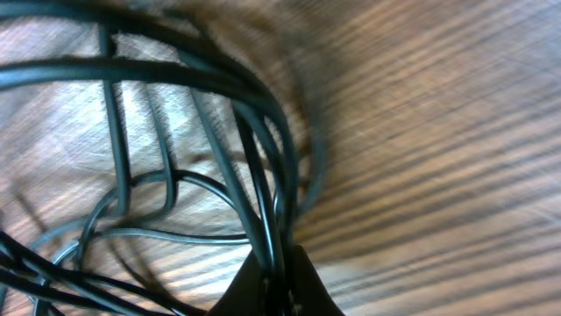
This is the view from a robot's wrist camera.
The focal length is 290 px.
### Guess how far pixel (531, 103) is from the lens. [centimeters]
7.5 centimeters

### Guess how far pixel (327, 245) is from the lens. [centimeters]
9.7 centimeters

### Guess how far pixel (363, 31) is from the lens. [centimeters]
7.9 centimeters

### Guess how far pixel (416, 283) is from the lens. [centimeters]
9.5 centimeters

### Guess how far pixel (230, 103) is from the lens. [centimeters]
8.9 centimeters

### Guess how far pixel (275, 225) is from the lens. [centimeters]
8.1 centimeters

